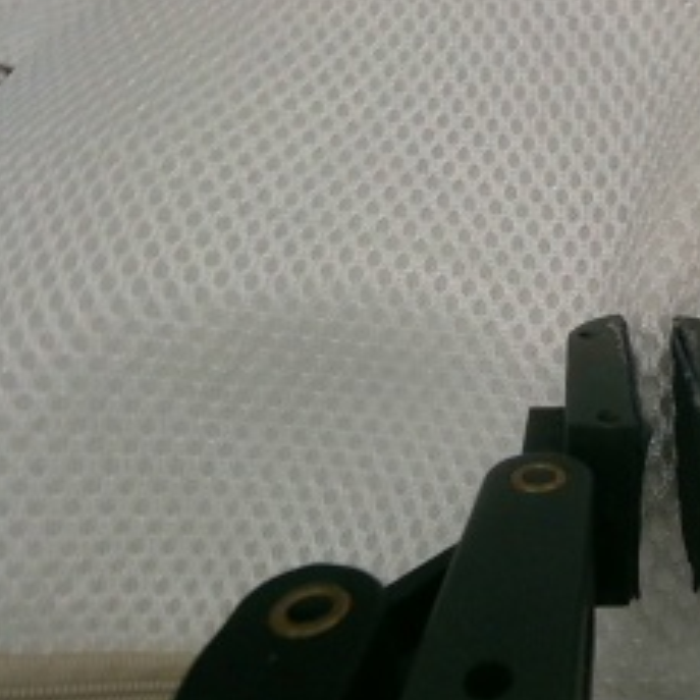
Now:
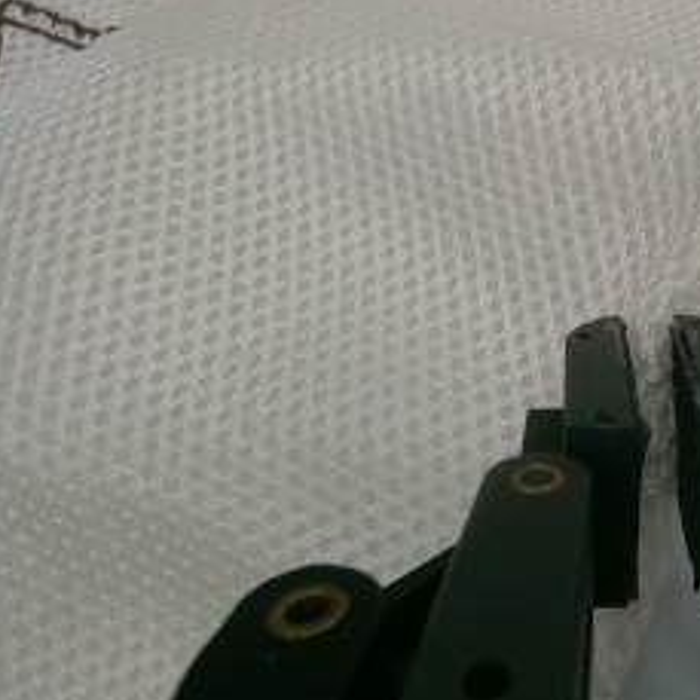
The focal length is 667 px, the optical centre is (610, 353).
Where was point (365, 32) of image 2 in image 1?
[284, 90]
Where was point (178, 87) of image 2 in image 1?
[97, 143]
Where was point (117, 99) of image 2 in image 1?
[35, 154]
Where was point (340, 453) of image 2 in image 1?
[229, 545]
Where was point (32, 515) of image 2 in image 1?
out of view
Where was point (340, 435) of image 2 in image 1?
[230, 525]
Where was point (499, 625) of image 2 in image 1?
on the gripper
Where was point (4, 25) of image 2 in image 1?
out of view
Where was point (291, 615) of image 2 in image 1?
on the gripper
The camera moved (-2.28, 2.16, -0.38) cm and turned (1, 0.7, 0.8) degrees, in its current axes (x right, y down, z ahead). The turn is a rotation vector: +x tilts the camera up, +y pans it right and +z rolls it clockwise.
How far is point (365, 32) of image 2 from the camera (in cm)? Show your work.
In image 1: (284, 90)
Lens distortion: small
Without the rotation = (284, 90) rotated by (-1, -0.7, -0.8) degrees = (272, 106)
Disparity in x = 272 - 365 = -93 px
Pixels from centre = 272 - 610 = -338 px
Depth = (focal length * move right - pixels from centre * move ahead) / disparity = (667 * (-2.28) - (-338) * (-0.38)) / (-93) = (-1520.76 - 128.44) / (-93) = -1649.2 / (-93) = 17.7 cm
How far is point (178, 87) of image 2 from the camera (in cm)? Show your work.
In image 1: (97, 143)
Lens distortion: small
Without the rotation = (97, 143) rotated by (-1, -0.7, -0.8) degrees = (84, 161)
Disparity in x = 84 - 178 = -94 px
Pixels from centre = 84 - 610 = -526 px
Depth = (focal length * move right - pixels from centre * move ahead) / disparity = (667 * (-2.28) - (-526) * (-0.38)) / (-94) = (-1520.76 - 199.88) / (-94) = -1720.64 / (-94) = 18.3 cm
